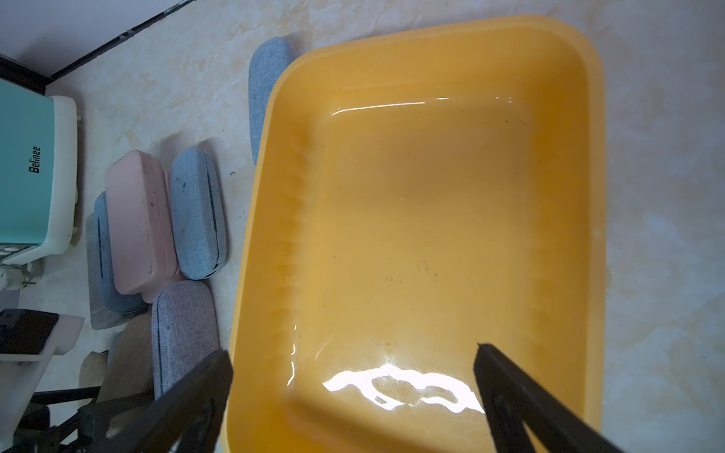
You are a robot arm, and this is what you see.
Operator: Find out if the spot at pixel x=622, y=377 is farther than 100mm from the camera
Robot: yes
Operator: Find out if the spot at pixel x=574, y=181 is farther than 91mm from the camera
Robot: yes
Operator: Find out if the spot at pixel x=425, y=82 is farther than 400mm from the camera
Robot: no
Operator: Find out if the spot at pixel x=502, y=409 is farther than 170mm from the camera
Robot: no
